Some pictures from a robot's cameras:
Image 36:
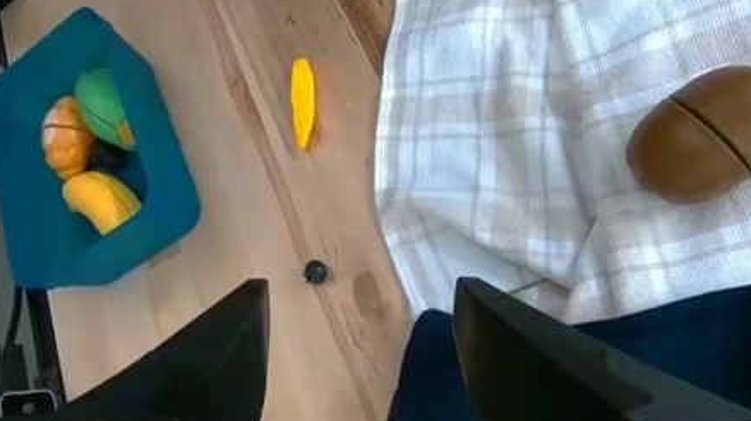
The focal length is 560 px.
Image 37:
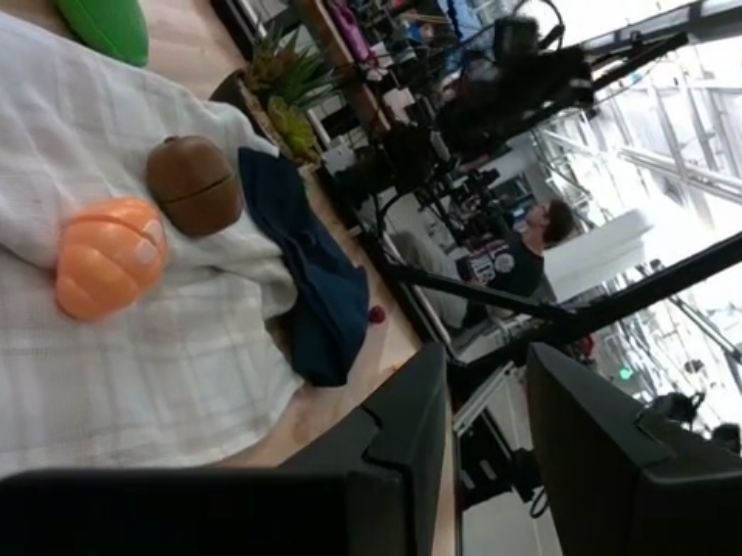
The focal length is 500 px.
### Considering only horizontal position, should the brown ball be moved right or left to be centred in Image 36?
left

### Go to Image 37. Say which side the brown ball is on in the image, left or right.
left

